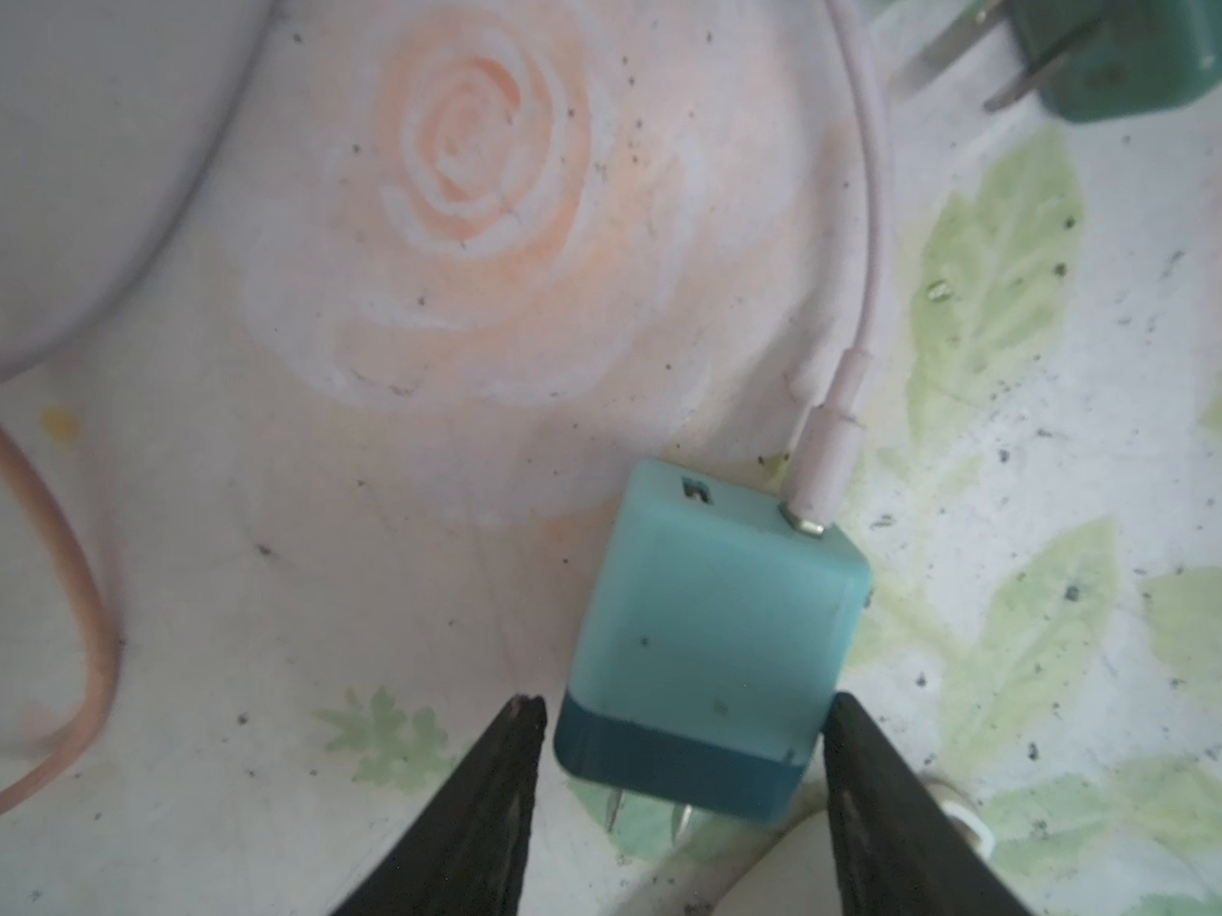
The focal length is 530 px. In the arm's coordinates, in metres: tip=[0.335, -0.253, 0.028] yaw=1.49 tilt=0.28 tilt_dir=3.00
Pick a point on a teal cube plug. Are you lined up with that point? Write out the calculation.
Teal cube plug: at (708, 627)
Spot straight below the gripper: (679, 733)
Offset right in the picture ≈ 0.004 m
Offset up in the picture ≈ 0.024 m
Picture right, in the arm's axes = (cos(yaw), sin(yaw)) = (cos(1.49), sin(1.49)) = (0.081, 0.997)
Picture up, in the arm's axes = (-sin(yaw), cos(yaw)) = (-0.997, 0.081)
Move = offset right * picture right + offset up * picture up = 0.004 * (0.081, 0.997) + 0.024 * (-0.997, 0.081) = (-0.024, 0.006) m
Target = tip + move = (0.335, -0.253) + (-0.024, 0.006) = (0.311, -0.247) m
Distance to move = sqrt((-0.024)^2 + 0.006^2) = 0.025 m
Lined up (within 0.02 m)? 0.025 >= 0.02, so no
